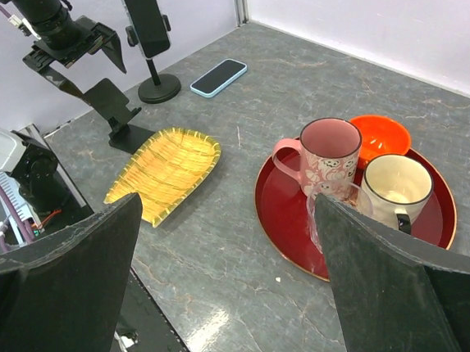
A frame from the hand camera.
Prompt: Which way should the end effector shift to line up with the pink mug at (328, 143), left or right? Reply in plain English.
Response: Right, that's it.

Prompt: What's the along-axis gap between the gripper tips and the pink mug at (328, 143)? Reply in plain English.
Response: 23.9 cm ahead.

